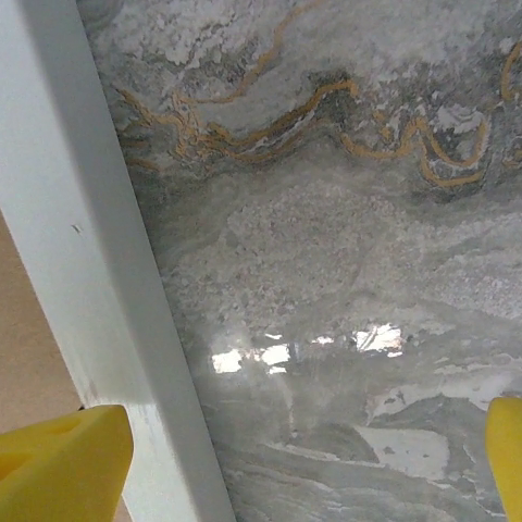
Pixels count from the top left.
Input: Left or right of the claw is the white strip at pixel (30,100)?
Output: left
Input: From the camera's perspective on the wrist, up or down to point at the white strip?
Output: up
Input: What is the distance between the camera and the white strip?
Output: 85 mm
